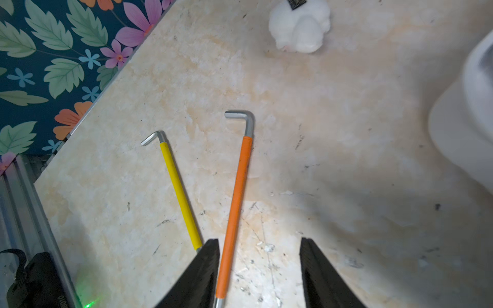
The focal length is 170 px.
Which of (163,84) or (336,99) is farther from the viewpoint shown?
(163,84)

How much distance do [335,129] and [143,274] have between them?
0.264 m

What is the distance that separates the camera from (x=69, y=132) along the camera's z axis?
1.113 ft

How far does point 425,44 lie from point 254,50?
0.183 m

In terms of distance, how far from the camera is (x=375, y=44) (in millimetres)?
188

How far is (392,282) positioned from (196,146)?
0.232 metres

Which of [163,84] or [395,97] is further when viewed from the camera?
[163,84]

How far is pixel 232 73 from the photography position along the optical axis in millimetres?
235

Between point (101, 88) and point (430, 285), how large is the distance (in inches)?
21.51

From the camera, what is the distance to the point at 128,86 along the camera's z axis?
29.6 centimetres

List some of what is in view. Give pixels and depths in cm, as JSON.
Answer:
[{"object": "white plush toy", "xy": [298, 27], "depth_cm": 18.8}, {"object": "yellow sleeve", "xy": [179, 192], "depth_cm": 20.9}, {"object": "orange sleeve", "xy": [236, 202], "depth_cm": 18.5}]

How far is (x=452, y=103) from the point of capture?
0.155 m

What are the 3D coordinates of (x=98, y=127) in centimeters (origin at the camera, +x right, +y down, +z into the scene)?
(-25.7, -3.8, 29.1)

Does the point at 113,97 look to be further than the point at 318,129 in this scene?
Yes

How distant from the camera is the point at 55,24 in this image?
28.4 centimetres

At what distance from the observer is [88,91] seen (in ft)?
1.128

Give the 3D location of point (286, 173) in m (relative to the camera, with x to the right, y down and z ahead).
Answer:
(0.039, 0.021, 0.186)

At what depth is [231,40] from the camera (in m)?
0.251
